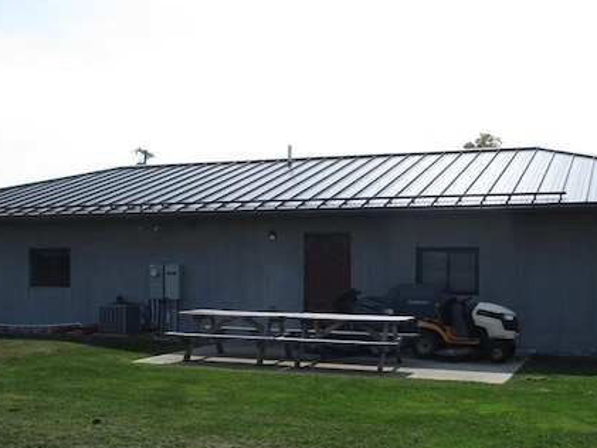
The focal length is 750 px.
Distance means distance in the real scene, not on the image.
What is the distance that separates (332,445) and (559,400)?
320cm

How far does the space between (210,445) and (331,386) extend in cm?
313

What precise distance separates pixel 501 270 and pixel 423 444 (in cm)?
763

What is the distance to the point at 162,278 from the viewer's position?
16.1m

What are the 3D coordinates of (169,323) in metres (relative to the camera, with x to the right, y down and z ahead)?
(-2.75, 2.14, 15.99)

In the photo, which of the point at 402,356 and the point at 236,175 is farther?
the point at 236,175

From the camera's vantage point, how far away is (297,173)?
59.5 feet

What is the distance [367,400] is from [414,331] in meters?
4.51

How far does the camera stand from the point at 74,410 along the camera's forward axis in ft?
24.7

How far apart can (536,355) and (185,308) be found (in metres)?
7.38

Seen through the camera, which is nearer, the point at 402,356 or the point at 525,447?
the point at 525,447

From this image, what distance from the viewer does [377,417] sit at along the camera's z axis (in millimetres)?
7035

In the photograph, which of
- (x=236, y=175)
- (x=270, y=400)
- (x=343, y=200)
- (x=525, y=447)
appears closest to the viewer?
(x=525, y=447)

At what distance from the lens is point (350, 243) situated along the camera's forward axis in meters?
14.3

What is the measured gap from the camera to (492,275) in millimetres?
13128

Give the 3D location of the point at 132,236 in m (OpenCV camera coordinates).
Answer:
(-3.61, 0.27, 16.54)

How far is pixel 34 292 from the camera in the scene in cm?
1752

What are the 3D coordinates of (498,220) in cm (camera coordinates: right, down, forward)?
(358, -7, 1317)

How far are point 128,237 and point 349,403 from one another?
990cm

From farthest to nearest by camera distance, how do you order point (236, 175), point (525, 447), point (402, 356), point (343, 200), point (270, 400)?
point (236, 175) > point (343, 200) > point (402, 356) > point (270, 400) > point (525, 447)

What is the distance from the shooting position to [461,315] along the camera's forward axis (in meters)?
12.0

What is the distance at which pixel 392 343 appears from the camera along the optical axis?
10.5 m

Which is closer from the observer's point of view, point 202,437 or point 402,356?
point 202,437
